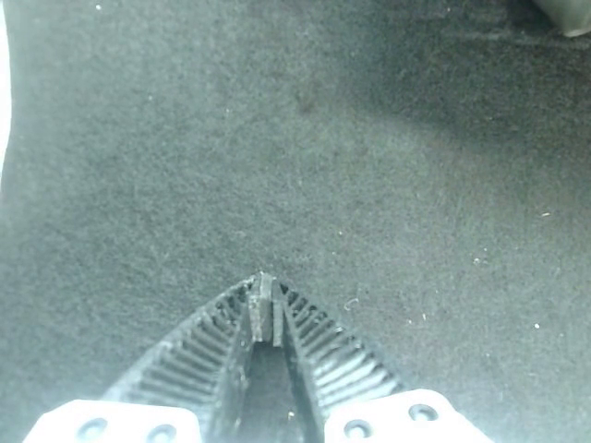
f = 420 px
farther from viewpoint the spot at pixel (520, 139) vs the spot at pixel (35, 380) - the spot at pixel (520, 139)
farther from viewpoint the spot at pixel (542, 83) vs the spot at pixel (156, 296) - the spot at pixel (542, 83)
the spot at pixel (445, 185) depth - 5.6 in
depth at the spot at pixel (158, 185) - 5.0 in
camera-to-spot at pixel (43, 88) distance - 4.9 in
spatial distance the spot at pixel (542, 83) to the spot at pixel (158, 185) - 5.3 in
